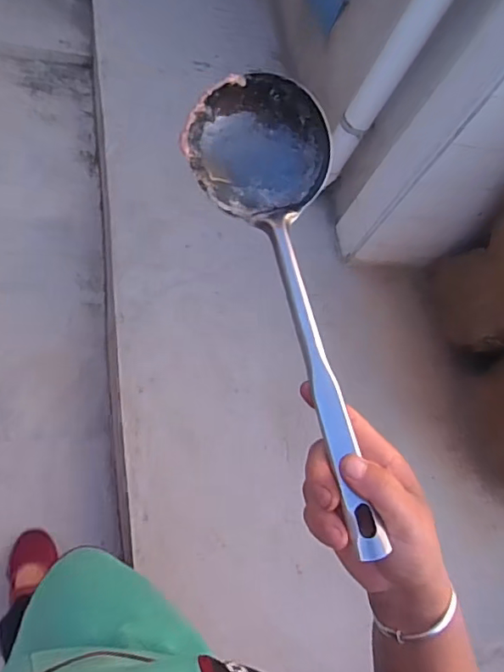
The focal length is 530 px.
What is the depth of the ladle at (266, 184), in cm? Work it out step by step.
Edge pixels: (198, 103), (392, 552)
Actual span ≈ 34.3 cm
Apparent span = √((392 - 198)² + (552 - 103)²) = 489 px
Distance = focal length · actual span / apparent span = 530 · 34.3 / 489 = 37.2 cm
